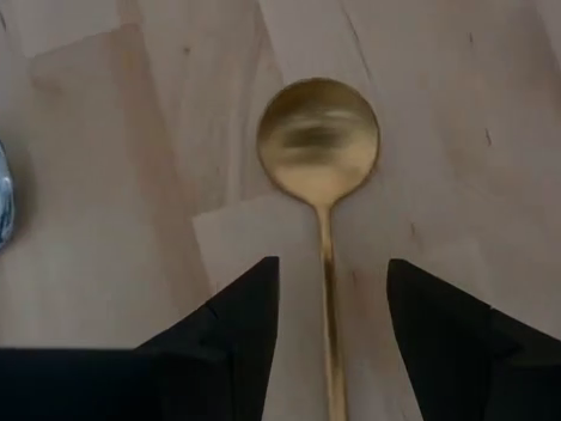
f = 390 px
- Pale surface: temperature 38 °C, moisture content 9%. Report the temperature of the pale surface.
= 38 °C
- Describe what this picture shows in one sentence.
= A gold spoon lies on a pale wooden surface, with two black gripper fingers on either side of its handle and part of a shiny object at the left edge.
- The spot at pixel (443, 138) and the spot at pixel (73, 41): which one is nearer to the camera?
= spot at pixel (443, 138)
- depth from camera for the gold spoon located at (318, 130)
[inches] Number only.
= 5.2
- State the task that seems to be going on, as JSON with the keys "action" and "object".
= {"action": "pick up", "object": "gold spoon"}
- What depth does the camera see the spot at pixel (250, 361) at? [inches] Number only.
= 2.7
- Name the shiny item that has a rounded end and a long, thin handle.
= It is a gold-coloured spoon.
